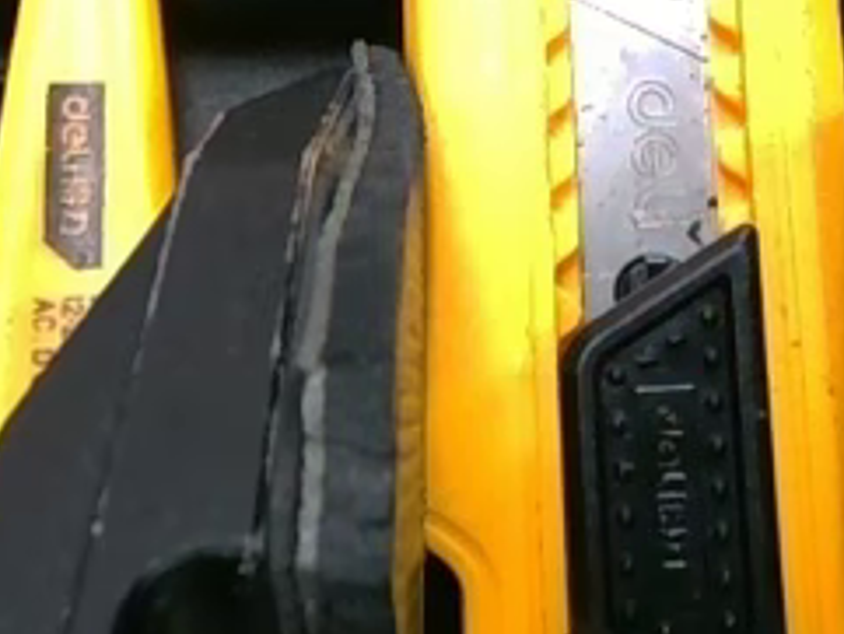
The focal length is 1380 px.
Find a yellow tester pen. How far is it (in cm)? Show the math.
Pixel: (82, 120)
Endpoints: (7, 83), (166, 110)
Span in the image = sqrt((166 - 7)^2 + (110 - 83)^2) = 161 px
Real span: about 1.3 cm
Distance = focal length * real span / span in the image = 1380 * 1.3 / 161 = 11.1 cm
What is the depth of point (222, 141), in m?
0.078
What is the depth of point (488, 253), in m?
0.088
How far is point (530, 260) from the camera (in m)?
0.088
